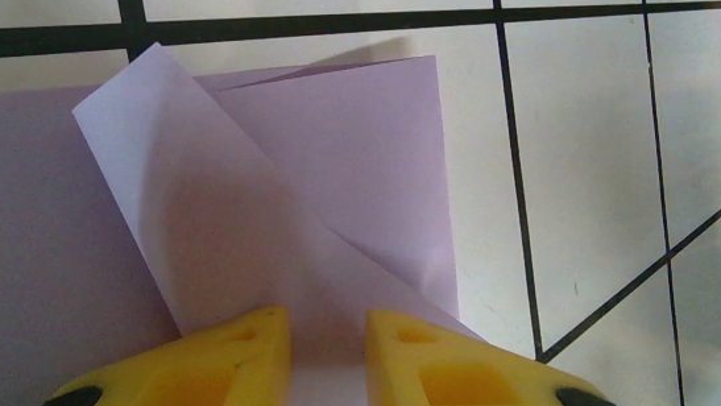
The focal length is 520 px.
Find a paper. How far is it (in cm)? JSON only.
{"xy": [230, 239], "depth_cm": 8.5}
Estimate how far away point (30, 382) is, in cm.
7.3
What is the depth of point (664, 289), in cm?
20.9
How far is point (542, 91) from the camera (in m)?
0.15
